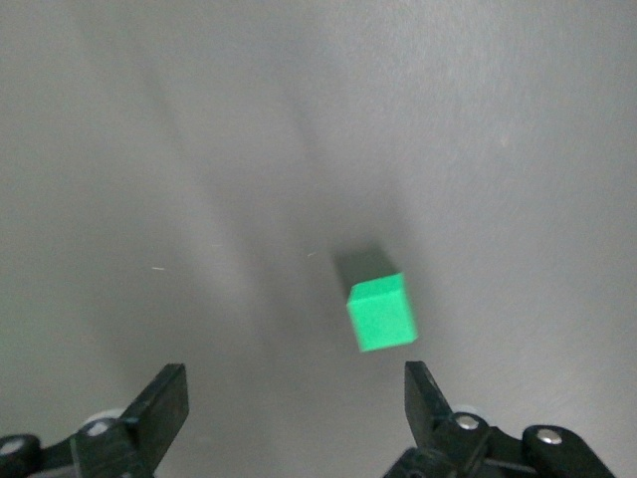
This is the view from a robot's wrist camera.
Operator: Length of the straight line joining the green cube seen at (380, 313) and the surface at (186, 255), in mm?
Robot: 151 millimeters
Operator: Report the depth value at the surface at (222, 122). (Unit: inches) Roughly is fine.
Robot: 10 inches
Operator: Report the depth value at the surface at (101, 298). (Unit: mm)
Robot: 313 millimeters
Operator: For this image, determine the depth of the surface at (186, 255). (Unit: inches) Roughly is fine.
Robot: 11 inches
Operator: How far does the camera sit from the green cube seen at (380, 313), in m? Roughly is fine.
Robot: 0.24 meters
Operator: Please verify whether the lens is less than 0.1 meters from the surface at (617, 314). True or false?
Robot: false
